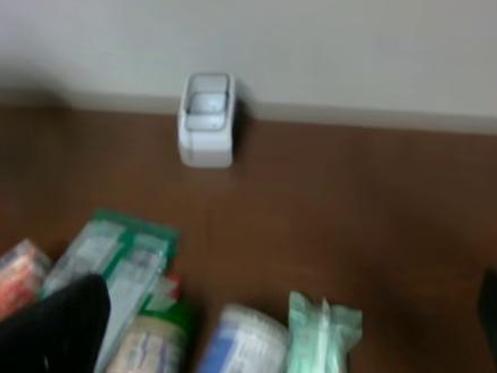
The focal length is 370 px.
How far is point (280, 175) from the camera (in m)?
0.610
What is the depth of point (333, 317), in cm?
43.5
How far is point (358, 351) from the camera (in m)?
0.412
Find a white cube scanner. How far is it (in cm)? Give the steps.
Location: (210, 98)
Edge pixels: (178, 118), (233, 121)
Apparent span = √((233 − 178)² + (121 − 118)²) = 55 px
Physical span ≈ 9.5 cm
Distance from the camera = focal length × physical span ÷ apparent span = 370 × 9.5 ÷ 55 = 63.9 cm
